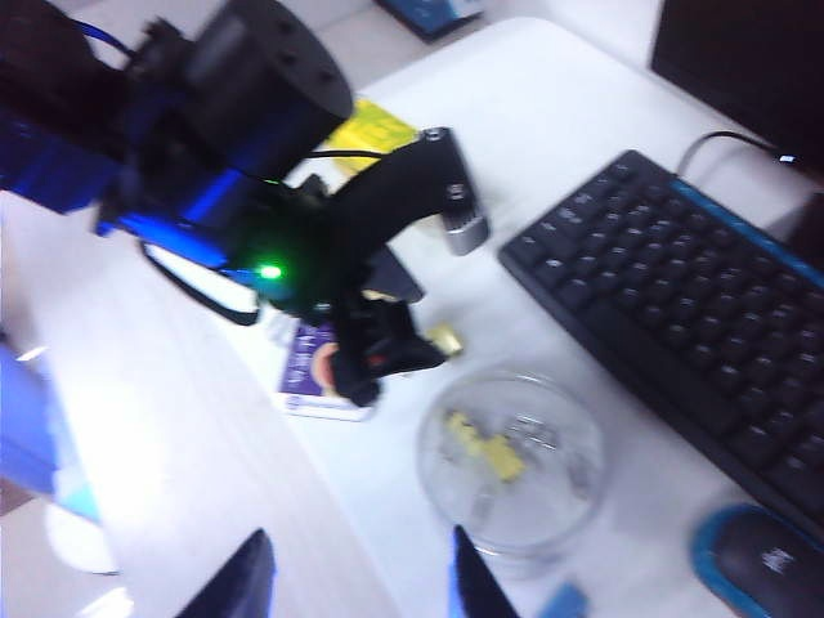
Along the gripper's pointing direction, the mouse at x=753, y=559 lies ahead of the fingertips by 12.1 cm.
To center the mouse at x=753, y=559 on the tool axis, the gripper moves 16.9 cm to the right and 17.2 cm down.
